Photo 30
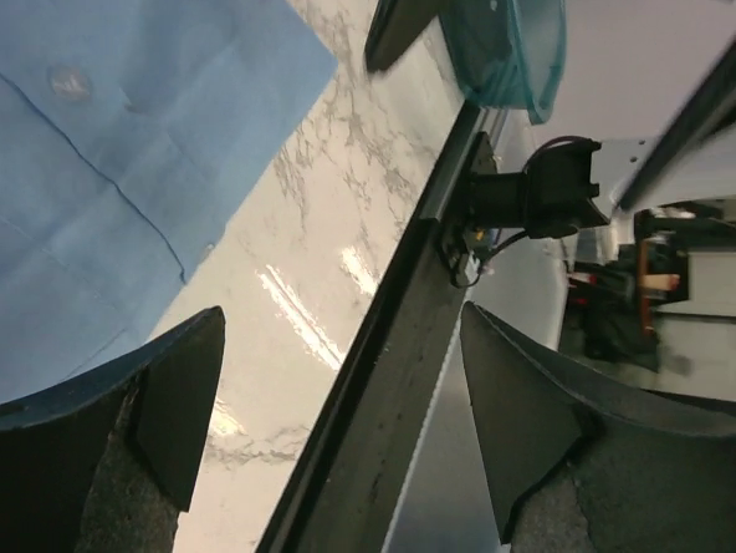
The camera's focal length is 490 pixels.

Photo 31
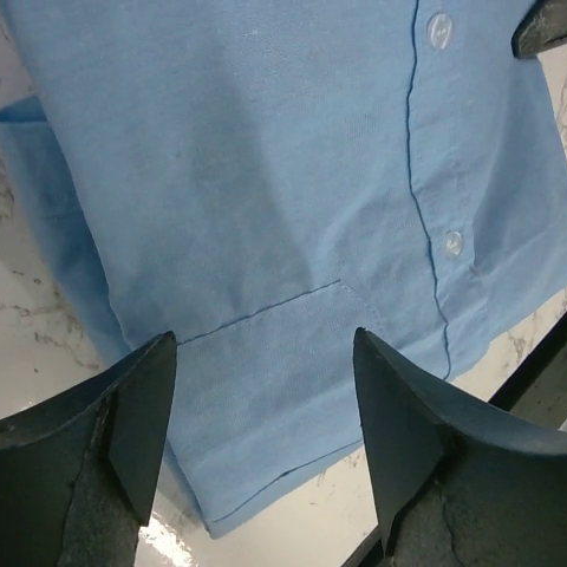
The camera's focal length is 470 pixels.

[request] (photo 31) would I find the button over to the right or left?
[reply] right
